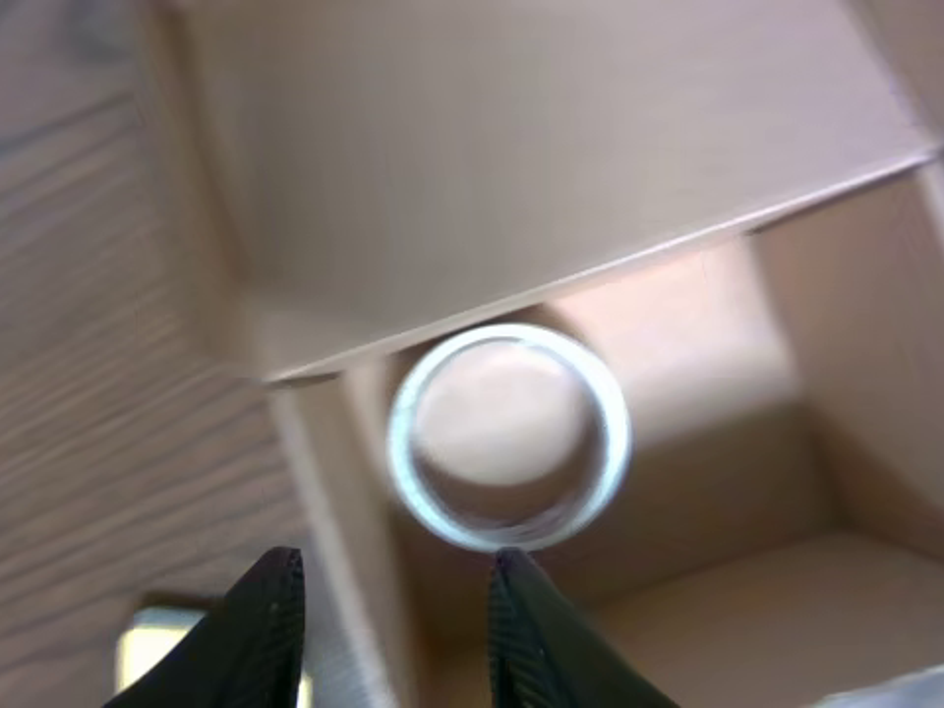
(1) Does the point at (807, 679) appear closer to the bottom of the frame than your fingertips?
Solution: Yes
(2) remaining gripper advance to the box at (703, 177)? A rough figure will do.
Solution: About 11 cm
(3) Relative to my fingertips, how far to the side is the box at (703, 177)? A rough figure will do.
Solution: Right 9 cm
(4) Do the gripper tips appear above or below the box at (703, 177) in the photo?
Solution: Below
